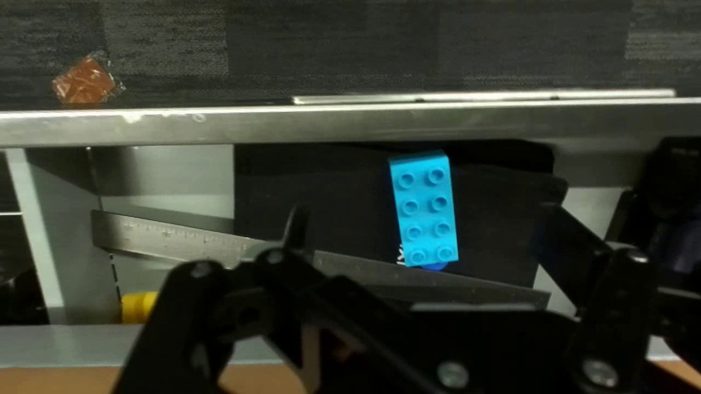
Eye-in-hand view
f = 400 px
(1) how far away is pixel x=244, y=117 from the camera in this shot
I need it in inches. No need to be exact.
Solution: 8 inches
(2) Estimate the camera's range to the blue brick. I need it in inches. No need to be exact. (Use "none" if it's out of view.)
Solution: 10 inches
